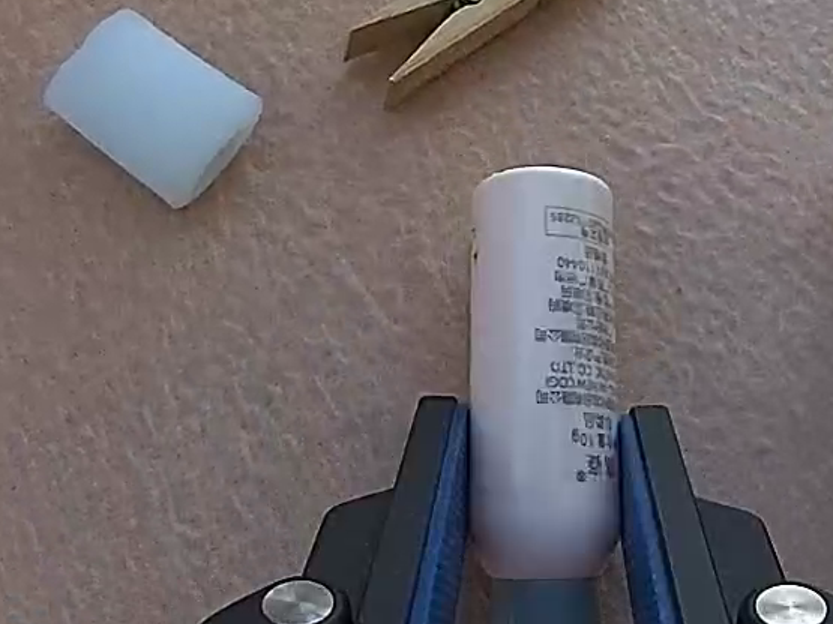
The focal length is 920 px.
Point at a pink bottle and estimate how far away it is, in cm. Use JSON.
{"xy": [542, 363], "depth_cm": 11.2}
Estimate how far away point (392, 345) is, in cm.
13.3
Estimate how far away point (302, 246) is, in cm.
13.6
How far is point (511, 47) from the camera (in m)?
0.160
